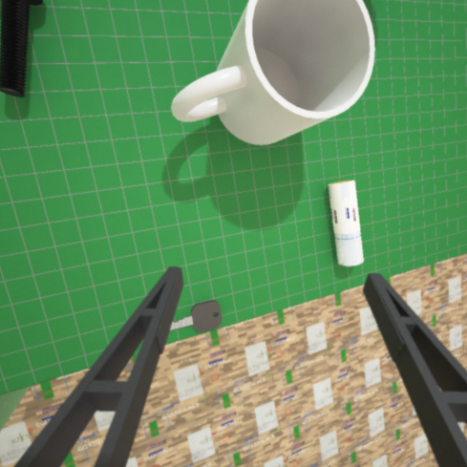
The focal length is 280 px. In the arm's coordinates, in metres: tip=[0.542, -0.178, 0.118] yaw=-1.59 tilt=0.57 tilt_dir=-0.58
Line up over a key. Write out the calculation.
Key: pixel (201, 317)
Where the gripper would land: (220, 239)
Error right in the picture ≈ -0.014 m
Error up in the picture ≈ -0.060 m
Picture right, in the arm's axes = (cos(yaw), sin(yaw)) = (cos(-1.59), sin(-1.59)) = (-0.019, -1.000)
Picture up, in the arm's axes = (-sin(yaw), cos(yaw)) = (1.000, -0.019)
Move = error right * picture right + error up * picture up = -0.014 * (-0.019, -1.000) + (-0.060) * (1.000, -0.019) = (-0.060, 0.015) m
New position = tip + move = (0.542, -0.178) + (-0.060, 0.015) = (0.482, -0.163) m
Distance to move = sqrt((-0.060)^2 + 0.015^2) = 0.062 m
Lined up before moving (within 0.02 m)? 0.062 >= 0.02, so no
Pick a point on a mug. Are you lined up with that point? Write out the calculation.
Mug: pixel (292, 53)
Where the gripper would land: (220, 239)
Error right in the picture ≈ 0.046 m
Error up in the picture ≈ 0.135 m
Picture right, in the arm's axes = (cos(yaw), sin(yaw)) = (cos(-1.59), sin(-1.59)) = (-0.019, -1.000)
Picture up, in the arm's axes = (-sin(yaw), cos(yaw)) = (1.000, -0.019)
Move = error right * picture right + error up * picture up = 0.046 * (-0.019, -1.000) + 0.135 * (1.000, -0.019) = (0.134, -0.049) m
New position = tip + move = (0.542, -0.178) + (0.134, -0.049) = (0.676, -0.227) m
Distance to move = sqrt(0.134^2 + (-0.049)^2) = 0.143 m
Lined up (within 0.02 m)? 0.143 >= 0.02, so no
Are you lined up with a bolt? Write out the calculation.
Bolt: pixel (14, 21)
Where the gripper would land: (220, 239)
Error right in the picture ≈ -0.117 m
Error up in the picture ≈ 0.123 m
Picture right, in the arm's axes = (cos(yaw), sin(yaw)) = (cos(-1.59), sin(-1.59)) = (-0.019, -1.000)
Picture up, in the arm's axes = (-sin(yaw), cos(yaw)) = (1.000, -0.019)
Move = error right * picture right + error up * picture up = -0.117 * (-0.019, -1.000) + 0.123 * (1.000, -0.019) = (0.125, 0.115) m
New position = tip + move = (0.542, -0.178) + (0.125, 0.115) = (0.667, -0.063) m
Distance to move = sqrt(0.125^2 + 0.115^2) = 0.170 m
Lined up (within 0.02 m)? 0.170 >= 0.02, so no
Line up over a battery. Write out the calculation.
Battery: pixel (346, 222)
Where the gripper would land: (220, 239)
Error right in the picture ≈ 0.101 m
Error up in the picture ≈ 0.014 m
Picture right, in the arm's axes = (cos(yaw), sin(yaw)) = (cos(-1.59), sin(-1.59)) = (-0.019, -1.000)
Picture up, in the arm's axes = (-sin(yaw), cos(yaw)) = (1.000, -0.019)
Move = error right * picture right + error up * picture up = 0.101 * (-0.019, -1.000) + 0.014 * (1.000, -0.019) = (0.012, -0.101) m
New position = tip + move = (0.542, -0.178) + (0.012, -0.101) = (0.554, -0.279) m
Distance to move = sqrt(0.012^2 + (-0.101)^2) = 0.102 m
Lined up before moving (within 0.02 m)? 0.102 >= 0.02, so no
